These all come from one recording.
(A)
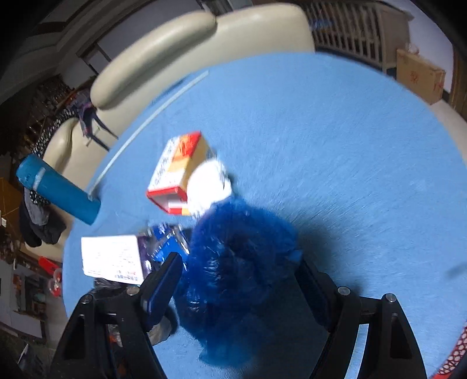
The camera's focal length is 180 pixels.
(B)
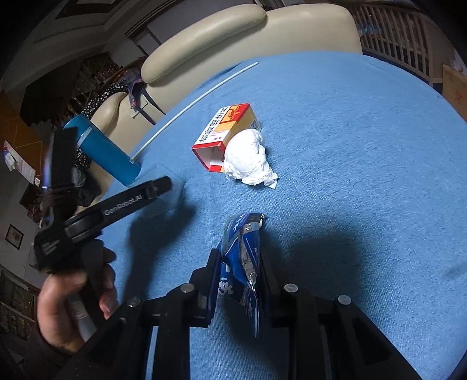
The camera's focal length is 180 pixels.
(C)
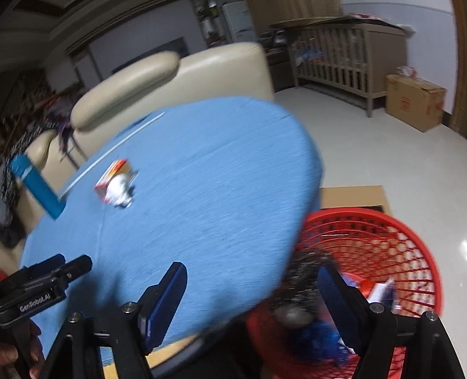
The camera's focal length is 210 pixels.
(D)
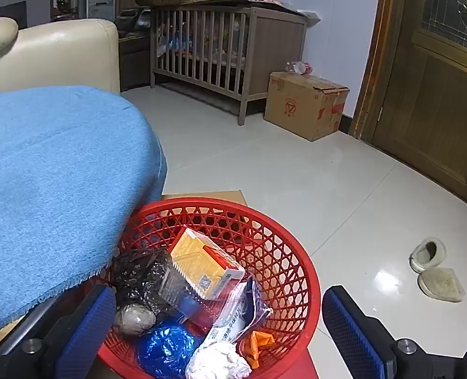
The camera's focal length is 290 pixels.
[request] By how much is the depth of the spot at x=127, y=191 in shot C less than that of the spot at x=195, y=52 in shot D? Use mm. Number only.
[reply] 1708
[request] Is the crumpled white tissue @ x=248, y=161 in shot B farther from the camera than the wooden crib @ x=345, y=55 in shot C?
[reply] no
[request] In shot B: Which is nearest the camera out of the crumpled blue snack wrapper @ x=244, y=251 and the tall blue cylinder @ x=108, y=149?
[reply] crumpled blue snack wrapper
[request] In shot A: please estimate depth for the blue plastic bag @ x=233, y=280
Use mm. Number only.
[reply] 86
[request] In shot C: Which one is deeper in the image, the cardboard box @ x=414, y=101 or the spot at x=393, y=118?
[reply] spot at x=393, y=118
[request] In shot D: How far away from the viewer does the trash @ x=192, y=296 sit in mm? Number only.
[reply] 296
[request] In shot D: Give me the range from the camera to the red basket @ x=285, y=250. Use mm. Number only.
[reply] 326
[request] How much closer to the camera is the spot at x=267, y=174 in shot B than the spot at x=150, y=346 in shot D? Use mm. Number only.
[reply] 86
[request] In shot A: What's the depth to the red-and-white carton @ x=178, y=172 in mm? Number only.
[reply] 157
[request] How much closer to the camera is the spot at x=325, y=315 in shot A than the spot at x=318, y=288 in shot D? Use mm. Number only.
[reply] 203
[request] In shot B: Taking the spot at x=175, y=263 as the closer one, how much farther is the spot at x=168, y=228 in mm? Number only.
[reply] 36
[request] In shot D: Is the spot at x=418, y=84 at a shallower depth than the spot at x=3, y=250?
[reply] no
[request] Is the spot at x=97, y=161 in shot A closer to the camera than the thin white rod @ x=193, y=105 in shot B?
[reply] no
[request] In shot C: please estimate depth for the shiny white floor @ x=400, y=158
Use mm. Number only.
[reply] 1034
